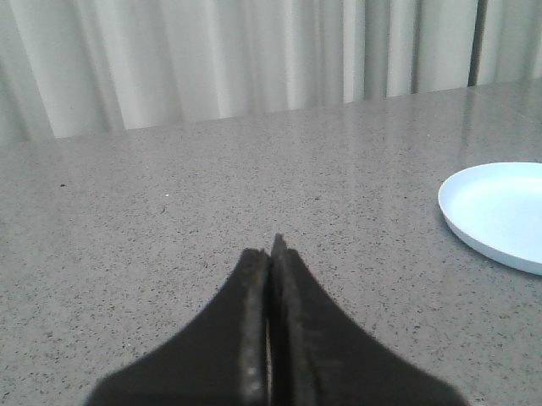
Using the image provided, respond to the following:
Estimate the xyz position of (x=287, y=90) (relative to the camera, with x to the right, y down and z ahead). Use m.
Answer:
(0.029, -0.174, 0.772)

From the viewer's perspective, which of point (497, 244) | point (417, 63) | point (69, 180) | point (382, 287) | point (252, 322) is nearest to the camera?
point (252, 322)

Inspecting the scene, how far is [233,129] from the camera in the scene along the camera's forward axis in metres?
0.71

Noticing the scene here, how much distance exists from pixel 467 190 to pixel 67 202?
18.92 inches

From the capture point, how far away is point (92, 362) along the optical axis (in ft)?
1.00

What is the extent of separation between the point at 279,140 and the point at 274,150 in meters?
0.04

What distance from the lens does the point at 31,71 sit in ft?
2.30

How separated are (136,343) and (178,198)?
0.22m

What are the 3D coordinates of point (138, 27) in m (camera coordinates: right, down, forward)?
(-0.220, -0.259, 0.692)

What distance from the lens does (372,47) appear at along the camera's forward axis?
760 millimetres

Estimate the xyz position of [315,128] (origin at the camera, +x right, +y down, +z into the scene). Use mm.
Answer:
(72, -93, 685)

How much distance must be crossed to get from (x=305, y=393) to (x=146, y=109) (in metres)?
0.74

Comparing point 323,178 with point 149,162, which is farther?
point 149,162

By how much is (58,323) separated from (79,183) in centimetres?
28.3

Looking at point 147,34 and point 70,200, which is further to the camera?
point 147,34

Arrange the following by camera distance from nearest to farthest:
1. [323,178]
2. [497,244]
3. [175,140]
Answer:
[497,244] → [323,178] → [175,140]

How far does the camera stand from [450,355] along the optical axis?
0.28 meters

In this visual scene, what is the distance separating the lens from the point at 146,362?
0.211 ft

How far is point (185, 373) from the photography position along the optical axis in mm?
62

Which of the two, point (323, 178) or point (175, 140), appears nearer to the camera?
point (323, 178)

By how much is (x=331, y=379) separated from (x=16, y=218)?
55.0cm

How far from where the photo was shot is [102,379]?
0.27 m

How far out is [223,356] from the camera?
6.7 cm
